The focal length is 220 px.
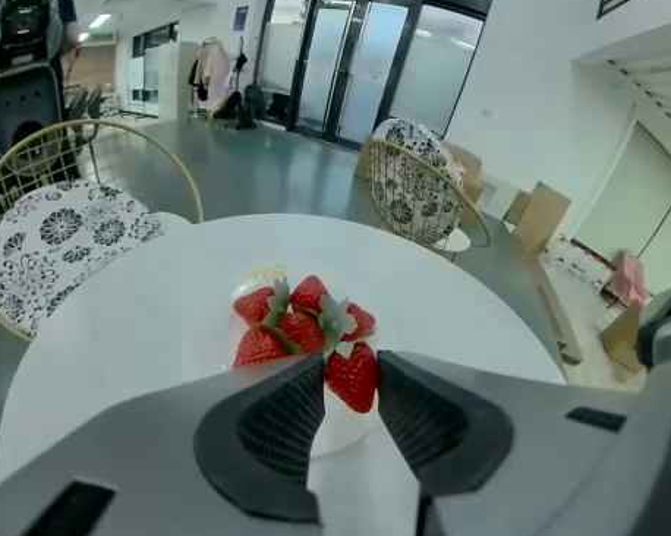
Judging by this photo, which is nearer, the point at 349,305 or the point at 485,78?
the point at 349,305

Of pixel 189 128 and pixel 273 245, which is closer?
pixel 273 245

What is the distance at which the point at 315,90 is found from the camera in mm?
2864

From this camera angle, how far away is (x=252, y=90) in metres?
2.88

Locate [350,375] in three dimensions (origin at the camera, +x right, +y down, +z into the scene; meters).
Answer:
(0.007, 0.051, 0.101)

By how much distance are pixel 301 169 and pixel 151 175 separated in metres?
1.67

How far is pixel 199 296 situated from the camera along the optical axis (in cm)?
17.0

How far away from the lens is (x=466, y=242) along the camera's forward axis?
739 mm

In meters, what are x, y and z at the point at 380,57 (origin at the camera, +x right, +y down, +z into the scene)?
(0.592, -2.938, 2.272)

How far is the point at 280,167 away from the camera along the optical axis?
93.41 inches

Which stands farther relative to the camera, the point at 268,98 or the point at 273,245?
the point at 268,98

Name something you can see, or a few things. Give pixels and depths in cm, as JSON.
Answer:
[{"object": "plate", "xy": [207, 344], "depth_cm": 13.9}]

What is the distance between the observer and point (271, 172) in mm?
2261

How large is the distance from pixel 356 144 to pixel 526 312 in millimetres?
3181

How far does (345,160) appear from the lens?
113.78 inches

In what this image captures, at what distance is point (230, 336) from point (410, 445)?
0.414ft

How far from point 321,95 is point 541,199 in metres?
3.57

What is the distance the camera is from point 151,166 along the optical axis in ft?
6.45
